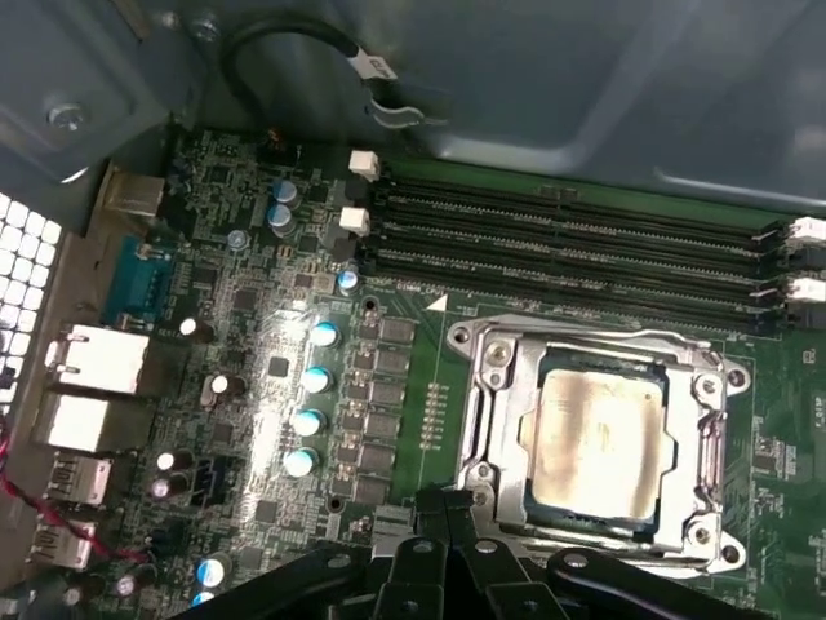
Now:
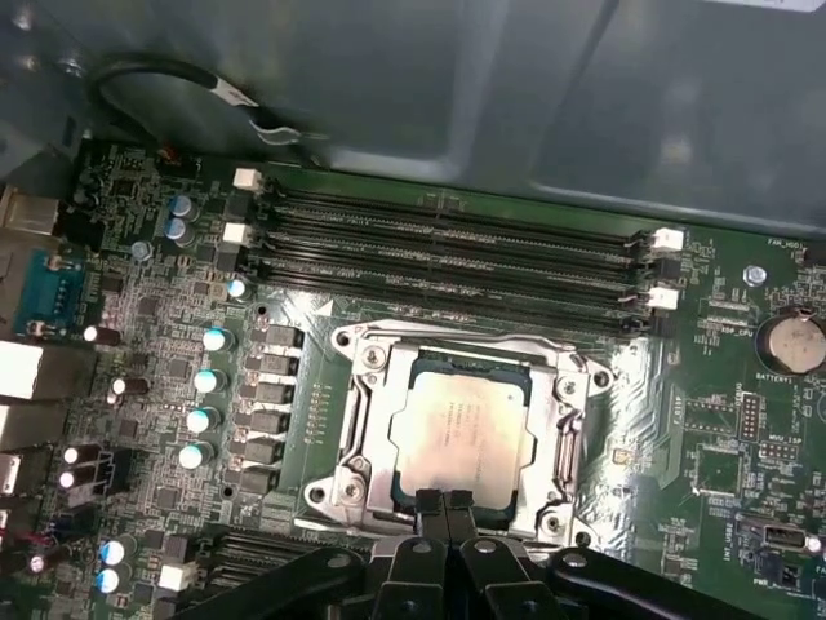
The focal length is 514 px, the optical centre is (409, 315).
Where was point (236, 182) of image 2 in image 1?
[352, 165]
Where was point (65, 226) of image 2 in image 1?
[165, 209]
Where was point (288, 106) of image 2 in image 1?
[418, 83]
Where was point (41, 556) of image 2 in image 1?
[130, 576]
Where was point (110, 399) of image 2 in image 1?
[204, 400]
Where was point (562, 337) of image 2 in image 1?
[691, 334]
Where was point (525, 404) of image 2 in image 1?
[664, 405]
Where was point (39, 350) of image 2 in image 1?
[145, 339]
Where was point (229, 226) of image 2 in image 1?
[346, 211]
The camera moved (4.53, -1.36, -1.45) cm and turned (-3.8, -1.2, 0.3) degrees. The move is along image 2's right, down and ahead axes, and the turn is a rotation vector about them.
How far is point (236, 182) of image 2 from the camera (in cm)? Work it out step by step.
Same point in image 1: (352, 165)
Lens distortion: small
Corrected for the turn = (352, 165) rotated by (3.8, 1.2, -0.3) degrees = (361, 128)
Disparity in x = 361 - 236 = 125 px
Pixels from centre = 361 - 409 = -48 px
Depth = (focal length * move right - pixels from centre * move ahead) / disparity = (514 * 4.53 - (-48) * (-1.45)) / 125 = (2328.42 - 69.6) / 125 = 2258.82 / 125 = 18.1 cm
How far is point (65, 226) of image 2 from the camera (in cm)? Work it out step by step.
Same point in image 1: (165, 209)
Lens distortion: small
Corrected for the turn = (165, 209) rotated by (3.8, 1.2, -0.3) degrees = (174, 175)
Disparity in x = 174 - 65 = 109 px
Pixels from centre = 174 - 409 = -235 px
Depth = (focal length * move right - pixels from centre * move ahead) / disparity = (514 * 4.53 - (-235) * (-1.45)) / 109 = (2328.42 - 340.75) / 109 = 1987.67 / 109 = 18.2 cm
